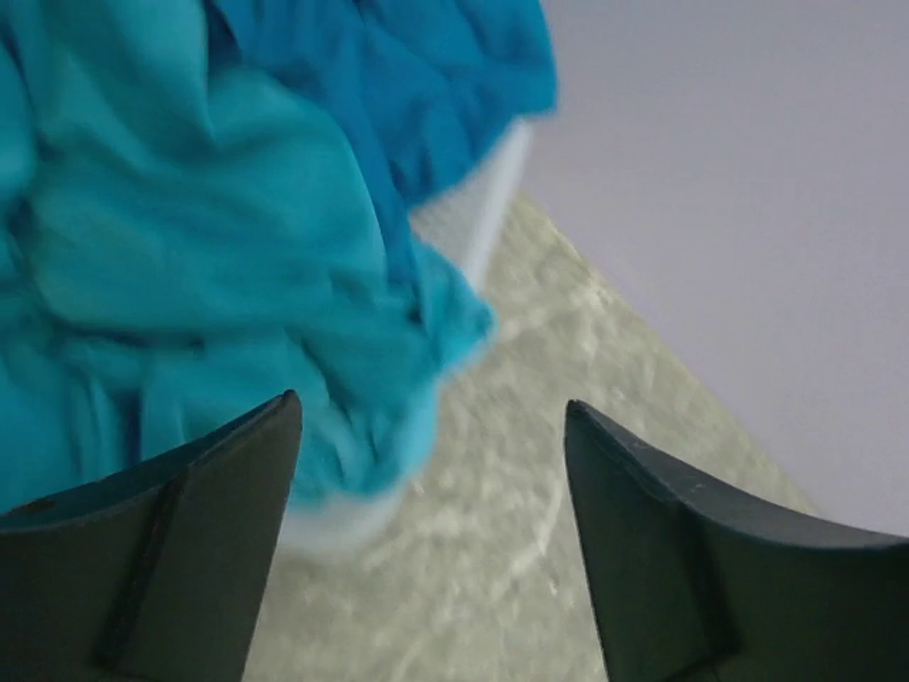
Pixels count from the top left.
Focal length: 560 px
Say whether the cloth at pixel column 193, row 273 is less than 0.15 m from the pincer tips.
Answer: Yes
